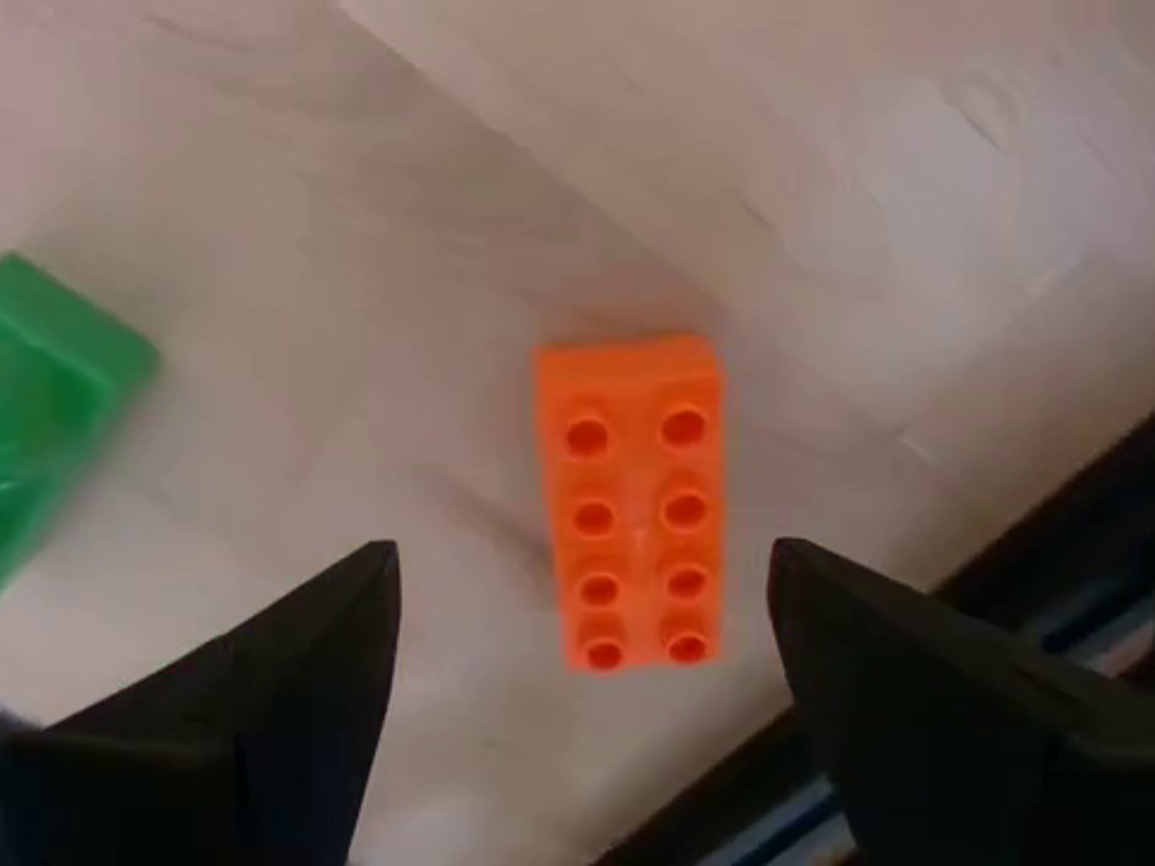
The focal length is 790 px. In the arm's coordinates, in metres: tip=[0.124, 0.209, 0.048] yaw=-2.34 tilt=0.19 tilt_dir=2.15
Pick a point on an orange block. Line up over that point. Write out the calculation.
Orange block: pixel (629, 501)
Spot straight below the gripper: (576, 454)
Gap right in the picture: about 0.010 m
Gap up in the picture: about -0.010 m
Picture right, in the arm's axes = (cos(yaw), sin(yaw)) = (cos(-2.34), sin(-2.34)) = (-0.696, -0.718)
Picture up, in the arm's axes = (-sin(yaw), cos(yaw)) = (0.718, -0.696)
Move = gap right * picture right + gap up * picture up = 0.010 * (-0.696, -0.718) + (-0.010) * (0.718, -0.696) = (-0.014, 0.000) m
Goal = tip + move = (0.124, 0.209) + (-0.014, 0.000) = (0.110, 0.209) m
Distance to move = sqrt((-0.014)^2 + 0.000^2) = 0.014 m
Lined up to begin with (within 0.02 m)? 0.014 < 0.02, so yes
